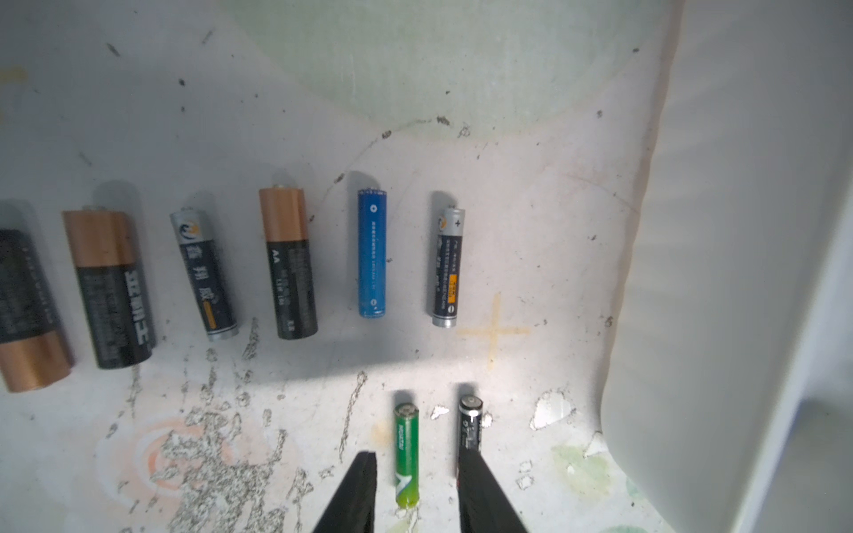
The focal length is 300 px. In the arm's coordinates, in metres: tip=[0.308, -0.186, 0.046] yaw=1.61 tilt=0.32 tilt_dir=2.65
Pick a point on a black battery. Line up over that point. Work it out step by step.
Black battery: at (470, 422)
Where the gripper would land: (406, 388)
Gap right in the picture ≈ 0.026 m
Gap up in the picture ≈ -0.012 m
Picture right, in the arm's axes = (cos(yaw), sin(yaw)) = (cos(1.61), sin(1.61)) = (-0.039, 0.999)
Picture up, in the arm's axes = (-sin(yaw), cos(yaw)) = (-0.999, -0.039)
Move = gap right * picture right + gap up * picture up = 0.026 * (-0.039, 0.999) + (-0.012) * (-0.999, -0.039) = (0.011, 0.026) m
New position = tip + move = (0.308, -0.186) + (0.011, 0.026) = (0.319, -0.160) m
Distance to move = sqrt(0.011^2 + 0.026^2) = 0.028 m
Lined up before moving (within 0.02 m)? 0.028 >= 0.02, so no
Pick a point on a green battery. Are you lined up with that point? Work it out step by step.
Green battery: at (407, 454)
Where the gripper would land: (406, 388)
Gap right in the picture ≈ -0.001 m
Gap up in the picture ≈ -0.024 m
Picture right, in the arm's axes = (cos(yaw), sin(yaw)) = (cos(1.61), sin(1.61)) = (-0.039, 0.999)
Picture up, in the arm's axes = (-sin(yaw), cos(yaw)) = (-0.999, -0.039)
Move = gap right * picture right + gap up * picture up = -0.001 * (-0.039, 0.999) + (-0.024) * (-0.999, -0.039) = (0.024, 0.000) m
New position = tip + move = (0.308, -0.186) + (0.024, 0.000) = (0.332, -0.186) m
Distance to move = sqrt(0.024^2 + 0.000^2) = 0.024 m
Lined up (within 0.02 m)? 0.024 >= 0.02, so no
